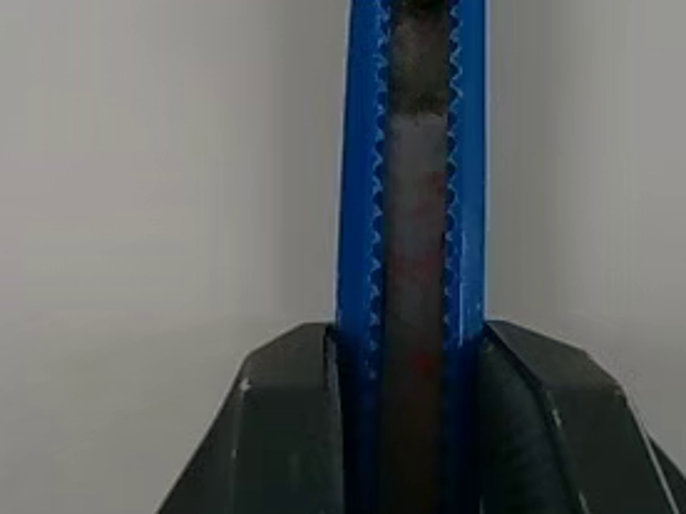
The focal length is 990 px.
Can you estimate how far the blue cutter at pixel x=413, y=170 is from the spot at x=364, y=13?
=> 1.7 cm
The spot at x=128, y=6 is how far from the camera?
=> 11.9 cm
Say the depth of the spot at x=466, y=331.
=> 9.2 cm
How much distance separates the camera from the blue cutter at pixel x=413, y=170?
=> 9.7 cm
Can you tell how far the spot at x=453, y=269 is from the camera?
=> 9.4 cm
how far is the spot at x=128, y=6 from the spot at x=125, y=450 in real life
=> 5.4 cm
